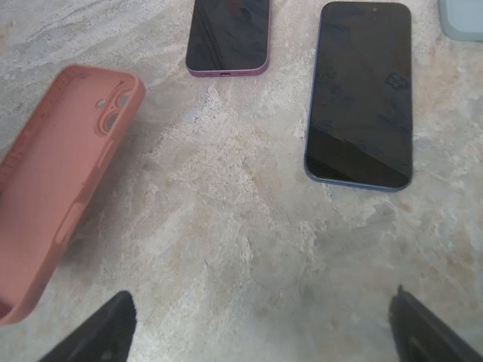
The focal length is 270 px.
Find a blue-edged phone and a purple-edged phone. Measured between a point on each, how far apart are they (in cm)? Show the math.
Blue-edged phone: pixel (361, 96), depth ≈ 19.8 cm
Purple-edged phone: pixel (230, 7), depth ≈ 24.3 cm
Offset across the image ≈ 13.2 cm
Depth offset = 24.3 - 19.8 = 4.5 cm
Total distance = sqrt(offset across the image^2 + depth offset^2) = sqrt(13.2^2 + 4.5^2) = 13.9 cm
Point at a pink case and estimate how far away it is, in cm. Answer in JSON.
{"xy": [40, 196], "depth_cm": 17.2}
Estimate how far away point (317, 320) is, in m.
0.160
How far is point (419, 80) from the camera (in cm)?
20.6
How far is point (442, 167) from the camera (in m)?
0.182
